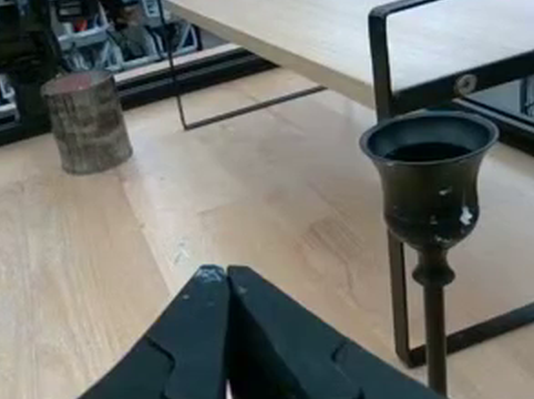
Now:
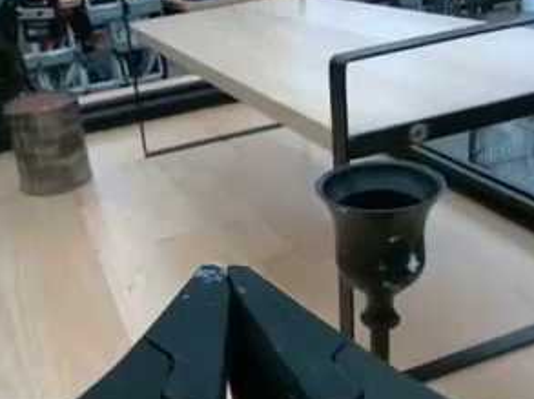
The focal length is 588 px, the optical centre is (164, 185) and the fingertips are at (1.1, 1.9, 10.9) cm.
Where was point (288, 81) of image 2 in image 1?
[327, 41]
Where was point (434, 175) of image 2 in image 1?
[487, 123]
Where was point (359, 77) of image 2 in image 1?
[401, 30]
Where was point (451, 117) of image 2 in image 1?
[501, 65]
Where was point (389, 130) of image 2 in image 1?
[434, 83]
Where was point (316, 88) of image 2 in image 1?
[356, 46]
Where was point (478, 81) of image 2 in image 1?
[529, 25]
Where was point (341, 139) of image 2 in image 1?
[384, 95]
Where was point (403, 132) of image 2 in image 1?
[450, 84]
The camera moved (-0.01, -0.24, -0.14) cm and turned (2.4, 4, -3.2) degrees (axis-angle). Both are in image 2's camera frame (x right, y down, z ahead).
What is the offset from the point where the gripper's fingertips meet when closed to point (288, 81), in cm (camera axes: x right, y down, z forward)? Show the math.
In image 1: (327, 41)
Lens distortion: small
Without the rotation = (327, 41) rotated by (-2.4, -4, 3.2) degrees = (289, 77)
Shift in y = 77 − 81 = -4 px, too small to triangulate
Estimated depth ≈ 34.4 cm
Right of the camera = (x − centre x) × depth / focal length = (288 − 164) × 34.4 / 588 = 7.3 cm
Down from the camera = (y − centre y) × depth / focal length = (81 − 185) × 34.4 / 588 = -6.1 cm
Offset = (right, down, depth) − fingertips = (7.3, -6.1, 34.4) − (1.1, 1.9, 10.9) = (6.2, -8.0, 23.5) cm
Between the fingers? no
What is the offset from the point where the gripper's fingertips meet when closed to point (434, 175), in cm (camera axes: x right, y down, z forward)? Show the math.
In image 1: (487, 123)
Lens distortion: small
Without the rotation = (487, 123) rotated by (-2.4, -4, 3.2) degrees = (437, 166)
Shift in y = 166 − 175 = -9 px, too small to triangulate
Estimated depth ≈ 16.0 cm
Right of the camera = (x − centre x) × depth / focal length = (434 − 164) × 16.0 / 588 = 7.3 cm
Down from the camera = (y − centre y) × depth / focal length = (175 − 185) × 16.0 / 588 = -0.3 cm
Offset = (right, down, depth) − fingertips = (7.3, -0.3, 16.0) − (1.1, 1.9, 10.9) = (6.2, -2.2, 5.1) cm
Between the fingers? no
